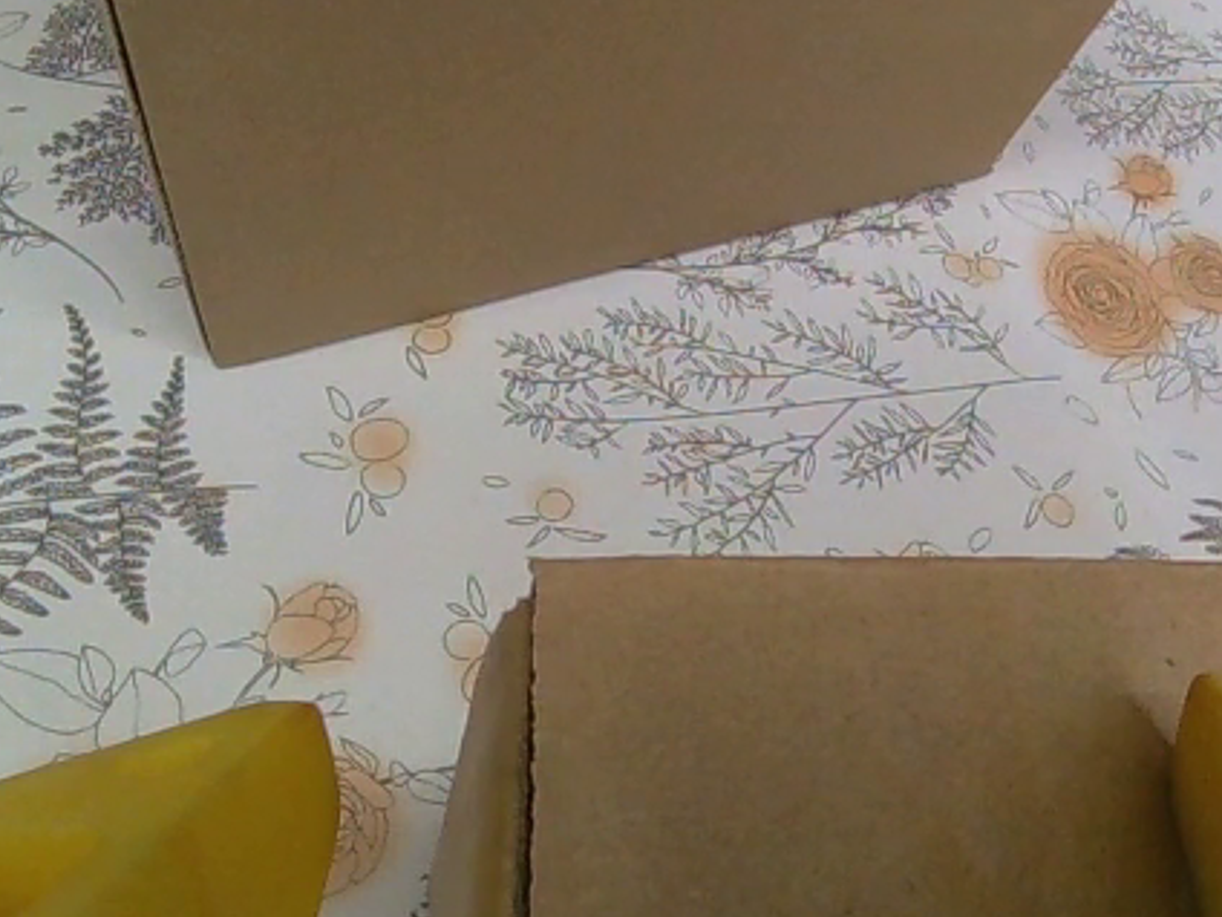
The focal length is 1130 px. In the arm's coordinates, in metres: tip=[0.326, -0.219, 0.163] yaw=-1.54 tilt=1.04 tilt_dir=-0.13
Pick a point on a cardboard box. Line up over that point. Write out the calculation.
Cardboard box: pixel (808, 794)
Spot straight below the gripper: (746, 747)
Offset right in the image ≈ 0.004 m
Offset up in the image ≈ -0.005 m
Image right, in the arm's axes = (cos(yaw), sin(yaw)) = (cos(-1.54), sin(-1.54)) = (0.031, -1.000)
Image up, in the arm's axes = (-sin(yaw), cos(yaw)) = (1.000, 0.031)
Move = offset right · image right + offset up · image up = 0.004 · (0.031, -1.000) + (-0.005) · (1.000, 0.031) = (-0.005, -0.004) m
Target = tip + move = (0.326, -0.219) + (-0.005, -0.004) = (0.321, -0.223) m
Distance to move = √((-0.005)² + (-0.004)²) = 0.006 m
Lined up before the move (within 0.02 m)? 0.006 < 0.02, so yes
